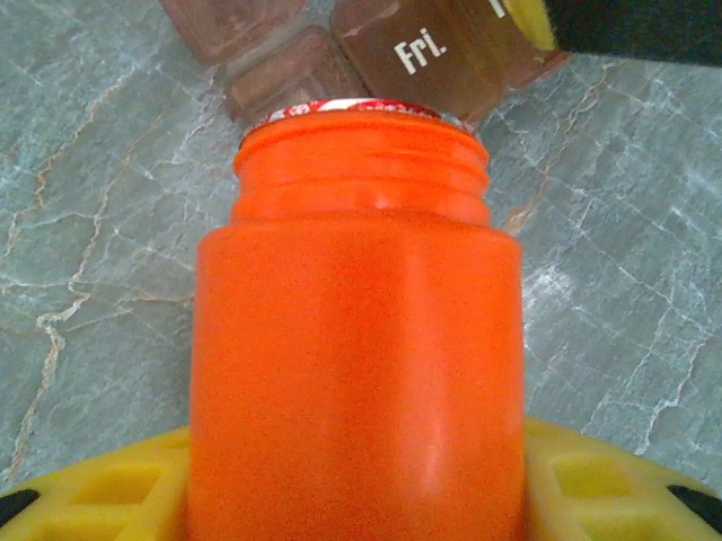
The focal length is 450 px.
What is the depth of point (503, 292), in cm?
6.4
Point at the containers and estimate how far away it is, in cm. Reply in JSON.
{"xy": [288, 79], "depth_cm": 9.9}
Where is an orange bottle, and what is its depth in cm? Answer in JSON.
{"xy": [359, 338], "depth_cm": 5.5}
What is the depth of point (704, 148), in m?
0.14
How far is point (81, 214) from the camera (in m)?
0.11
